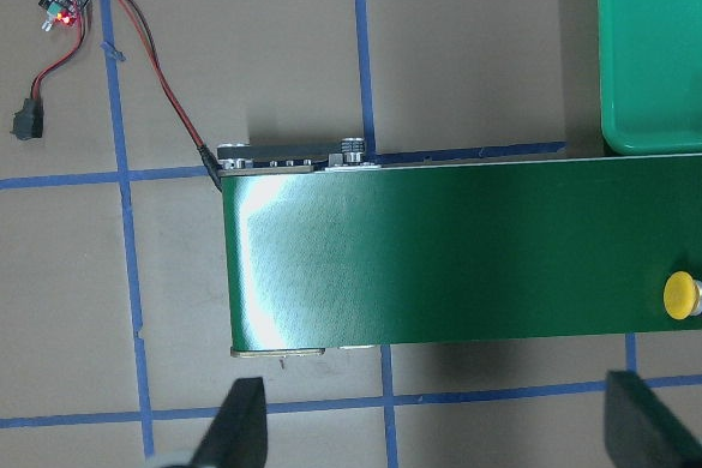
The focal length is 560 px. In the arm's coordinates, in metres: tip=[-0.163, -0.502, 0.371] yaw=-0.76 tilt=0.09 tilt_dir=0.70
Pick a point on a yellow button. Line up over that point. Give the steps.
Yellow button: pixel (681, 292)
Spot straight below the gripper: (402, 246)
Offset right in the image ~ 0.222 m
Offset up in the image ~ -0.041 m
Image right, in the arm's axes = (cos(yaw), sin(yaw)) = (cos(-0.76), sin(-0.76)) = (0.725, -0.689)
Image up, in the arm's axes = (-sin(yaw), cos(yaw)) = (0.689, 0.725)
Move = offset right * image right + offset up * image up = 0.222 * (0.725, -0.689) + (-0.041) * (0.689, 0.725) = (0.133, -0.183) m
New position = tip + move = (-0.163, -0.502) + (0.133, -0.183) = (-0.030, -0.685) m
Length of the move = sqrt(0.133**2 + (-0.183)**2) = 0.226 m
Lined up to begin with (within 0.02 m)? 0.226 >= 0.02, so no
